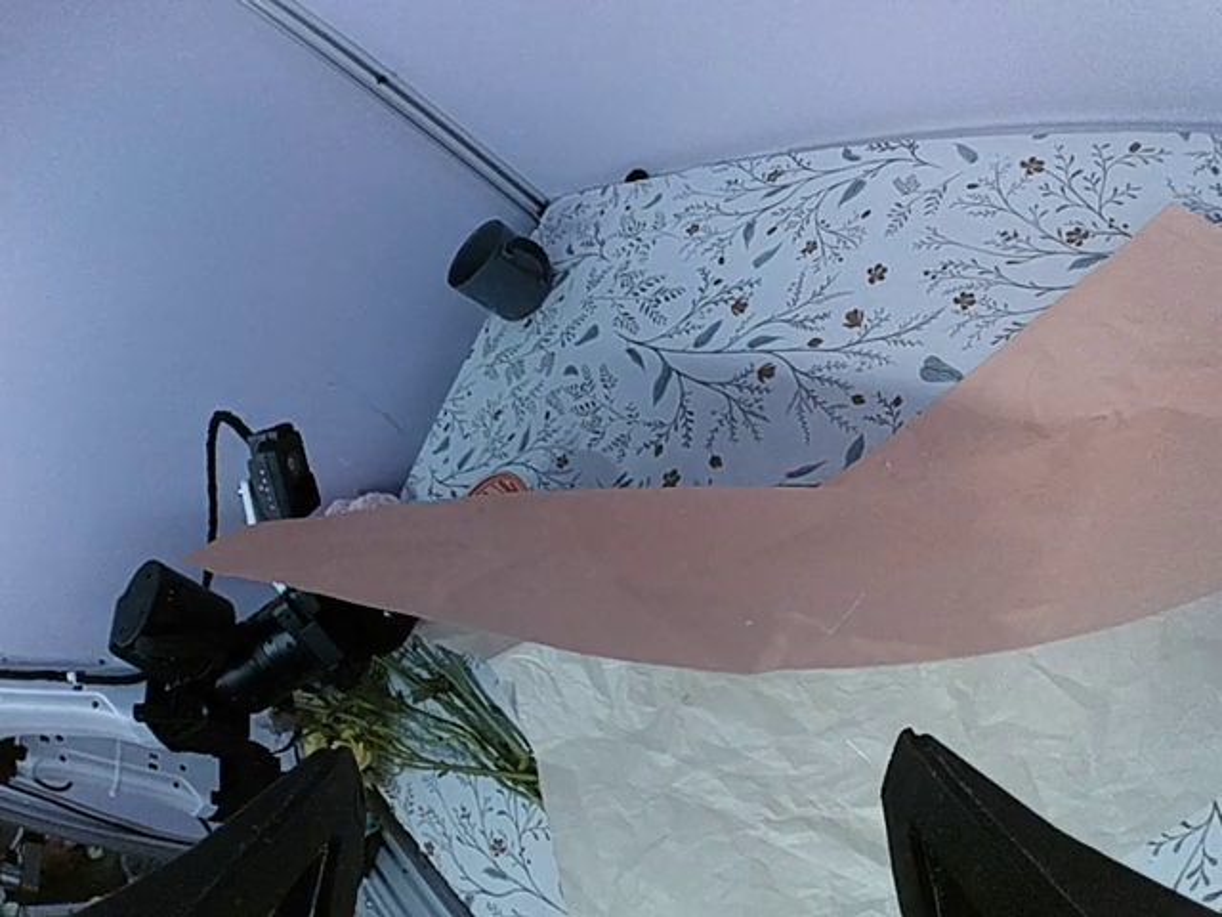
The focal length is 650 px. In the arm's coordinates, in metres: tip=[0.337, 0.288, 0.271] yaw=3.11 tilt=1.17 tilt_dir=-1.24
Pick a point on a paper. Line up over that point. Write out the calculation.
Paper: at (1045, 507)
Spot straight below the gripper: (965, 785)
Offset right in the picture ≈ 0.075 m
Offset up in the picture ≈ 0.123 m
Picture right, in the arm's axes = (cos(yaw), sin(yaw)) = (cos(3.11), sin(3.11)) = (-1.000, 0.032)
Picture up, in the arm's axes = (-sin(yaw), cos(yaw)) = (-0.032, -1.000)
Move = offset right · picture right + offset up · picture up = 0.075 · (-1.000, 0.032) + 0.123 · (-0.032, -1.000) = (-0.079, -0.121) m
Goal = tip + move = (0.337, 0.288) + (-0.079, -0.121) = (0.258, 0.167) m
Length of the move = √((-0.079)² + (-0.121)²) = 0.145 m
Lined up to begin with (within 0.02 m)? 0.145 ≥ 0.02, so no
